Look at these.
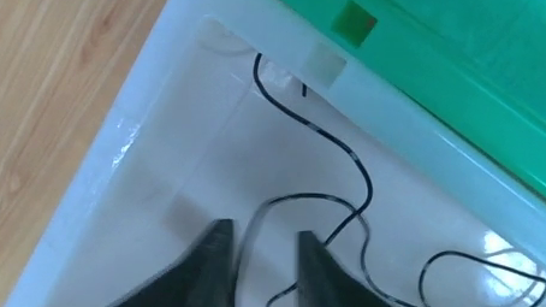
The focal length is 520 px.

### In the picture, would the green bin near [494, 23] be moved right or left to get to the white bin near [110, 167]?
Left

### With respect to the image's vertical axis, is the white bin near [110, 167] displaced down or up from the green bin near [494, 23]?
Down

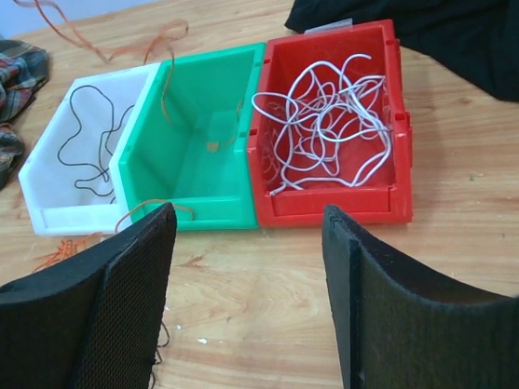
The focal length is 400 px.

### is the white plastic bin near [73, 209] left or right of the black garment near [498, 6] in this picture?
Left

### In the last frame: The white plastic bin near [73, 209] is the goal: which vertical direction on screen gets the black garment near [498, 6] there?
Down

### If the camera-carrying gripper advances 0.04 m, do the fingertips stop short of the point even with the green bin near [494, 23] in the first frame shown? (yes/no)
Yes

